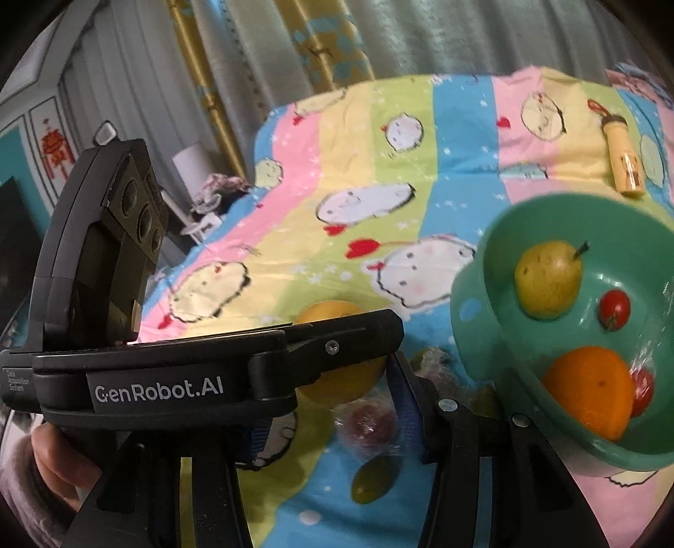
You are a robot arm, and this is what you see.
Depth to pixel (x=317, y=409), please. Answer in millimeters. Maybe 169 mm.
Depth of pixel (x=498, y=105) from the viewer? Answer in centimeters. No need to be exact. Approximately 31 cm.
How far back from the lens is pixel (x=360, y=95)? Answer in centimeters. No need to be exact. Its depth is about 44 cm.
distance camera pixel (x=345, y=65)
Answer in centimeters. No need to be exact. It's 66 cm away.
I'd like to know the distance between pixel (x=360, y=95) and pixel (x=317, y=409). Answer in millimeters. approx 564 mm
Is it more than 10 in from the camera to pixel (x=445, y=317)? No.
